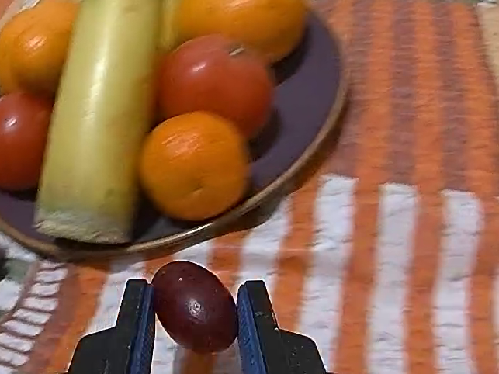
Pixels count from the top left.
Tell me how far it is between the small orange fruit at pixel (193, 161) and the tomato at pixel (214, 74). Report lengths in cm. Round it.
4 centimeters

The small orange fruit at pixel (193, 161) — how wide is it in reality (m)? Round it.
0.04 meters

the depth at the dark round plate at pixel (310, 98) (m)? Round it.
0.20 meters

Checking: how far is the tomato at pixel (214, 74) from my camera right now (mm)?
177 millimeters

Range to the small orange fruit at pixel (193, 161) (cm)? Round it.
16 centimeters

